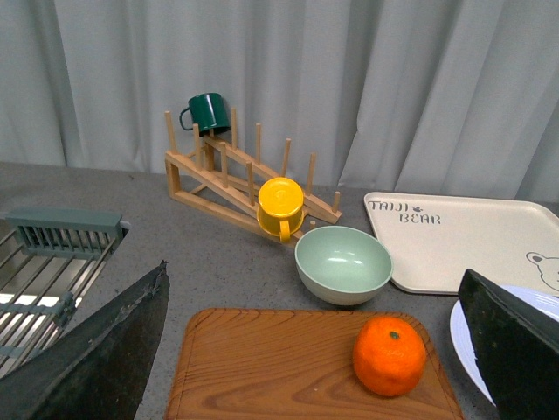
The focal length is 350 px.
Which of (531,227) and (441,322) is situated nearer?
(441,322)

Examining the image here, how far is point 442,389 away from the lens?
0.38m

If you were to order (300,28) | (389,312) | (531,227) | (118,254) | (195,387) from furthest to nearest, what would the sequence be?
(531,227) → (300,28) → (118,254) → (389,312) → (195,387)

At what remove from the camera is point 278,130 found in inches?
28.00

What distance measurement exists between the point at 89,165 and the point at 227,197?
0.39 m

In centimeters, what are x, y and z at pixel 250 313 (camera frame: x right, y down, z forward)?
(-3.7, 12.7, 45.1)

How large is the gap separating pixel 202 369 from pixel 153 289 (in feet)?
1.11

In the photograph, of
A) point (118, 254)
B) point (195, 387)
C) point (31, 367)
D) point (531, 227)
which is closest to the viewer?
point (31, 367)

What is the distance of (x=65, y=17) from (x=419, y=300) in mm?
752

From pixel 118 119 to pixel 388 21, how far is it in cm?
54.9

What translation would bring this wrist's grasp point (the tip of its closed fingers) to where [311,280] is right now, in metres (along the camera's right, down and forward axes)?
(0.031, 0.065, 0.345)

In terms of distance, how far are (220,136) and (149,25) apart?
23.2 centimetres

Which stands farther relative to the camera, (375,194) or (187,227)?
(375,194)

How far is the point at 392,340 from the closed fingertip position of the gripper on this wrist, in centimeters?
29.0

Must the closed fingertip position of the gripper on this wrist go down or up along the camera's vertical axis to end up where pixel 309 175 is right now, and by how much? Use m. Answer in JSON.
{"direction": "up", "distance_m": 0.093}

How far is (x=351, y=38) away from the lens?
0.62 m

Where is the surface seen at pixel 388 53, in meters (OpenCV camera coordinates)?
(0.192, -0.283, 0.608)

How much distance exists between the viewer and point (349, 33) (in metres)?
0.61

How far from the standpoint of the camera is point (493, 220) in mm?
706

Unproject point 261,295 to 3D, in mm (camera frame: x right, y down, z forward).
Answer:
(-25, 114, 496)

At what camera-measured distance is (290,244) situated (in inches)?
23.06

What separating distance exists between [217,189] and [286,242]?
16.1 cm

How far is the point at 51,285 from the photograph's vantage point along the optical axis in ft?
1.85

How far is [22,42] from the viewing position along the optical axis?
0.64 m

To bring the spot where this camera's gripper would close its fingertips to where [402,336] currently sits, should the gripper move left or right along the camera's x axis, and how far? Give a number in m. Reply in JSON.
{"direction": "right", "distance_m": 0.115}

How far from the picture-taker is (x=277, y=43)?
2.050 feet

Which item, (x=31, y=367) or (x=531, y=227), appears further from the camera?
(x=531, y=227)
